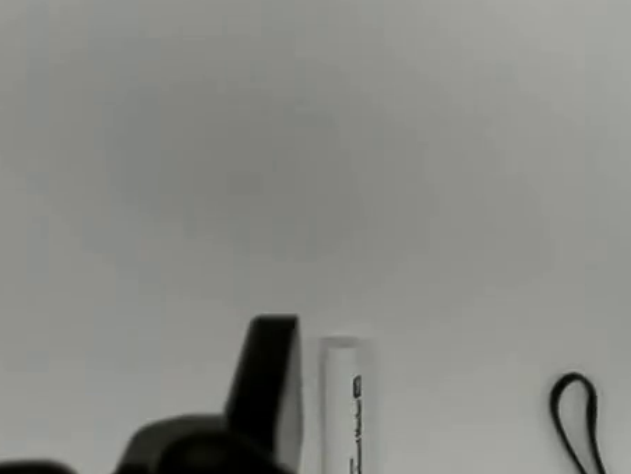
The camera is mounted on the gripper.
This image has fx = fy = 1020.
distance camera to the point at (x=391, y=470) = 43 centimetres
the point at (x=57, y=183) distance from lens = 38 centimetres
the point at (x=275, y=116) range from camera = 38 centimetres
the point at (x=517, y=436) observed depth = 43 centimetres
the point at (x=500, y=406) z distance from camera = 42 centimetres
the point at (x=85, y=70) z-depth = 37 centimetres
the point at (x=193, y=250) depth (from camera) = 39 centimetres
